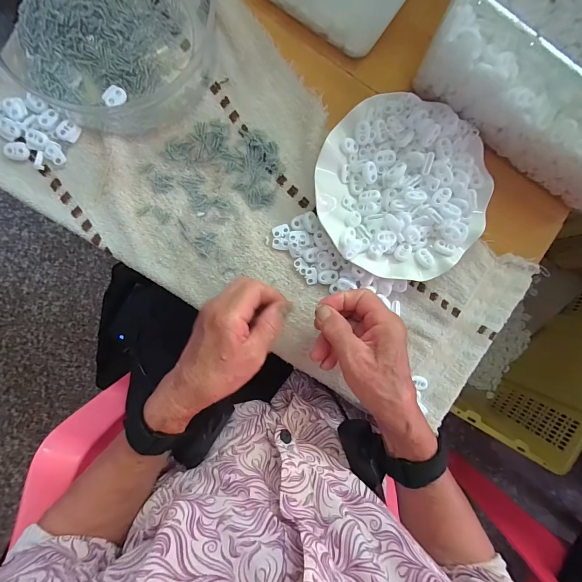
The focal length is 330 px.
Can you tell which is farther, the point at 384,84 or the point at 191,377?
the point at 384,84

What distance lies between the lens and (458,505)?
1.052 feet

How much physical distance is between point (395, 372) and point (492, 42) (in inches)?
11.68

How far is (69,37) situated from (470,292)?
490 millimetres

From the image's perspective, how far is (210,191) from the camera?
351mm

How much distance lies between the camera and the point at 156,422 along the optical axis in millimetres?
277

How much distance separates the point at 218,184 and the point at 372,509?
0.34 meters

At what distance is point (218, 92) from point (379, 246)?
233 mm

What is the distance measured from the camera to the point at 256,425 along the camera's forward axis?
343mm

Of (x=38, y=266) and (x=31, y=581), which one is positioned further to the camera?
(x=38, y=266)

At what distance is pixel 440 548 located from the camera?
12.49 inches

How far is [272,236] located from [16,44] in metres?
0.31

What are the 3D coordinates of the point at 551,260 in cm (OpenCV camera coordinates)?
(66.0, -7.8, 83.4)

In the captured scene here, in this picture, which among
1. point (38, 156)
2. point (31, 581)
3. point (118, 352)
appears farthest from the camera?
point (118, 352)

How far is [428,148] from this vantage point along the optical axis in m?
0.34

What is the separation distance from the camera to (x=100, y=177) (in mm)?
341

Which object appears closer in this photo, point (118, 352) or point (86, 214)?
point (86, 214)

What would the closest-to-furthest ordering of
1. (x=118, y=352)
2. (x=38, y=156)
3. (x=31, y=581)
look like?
1. (x=31, y=581)
2. (x=38, y=156)
3. (x=118, y=352)

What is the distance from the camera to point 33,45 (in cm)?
31.9

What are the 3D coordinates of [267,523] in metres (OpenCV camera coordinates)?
(-0.017, 0.176, 0.250)

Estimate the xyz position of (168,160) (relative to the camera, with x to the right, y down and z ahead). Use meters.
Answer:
(-0.128, -0.136, 0.344)

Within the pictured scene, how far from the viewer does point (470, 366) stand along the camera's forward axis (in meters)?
0.38

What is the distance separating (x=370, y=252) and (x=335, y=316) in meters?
0.08
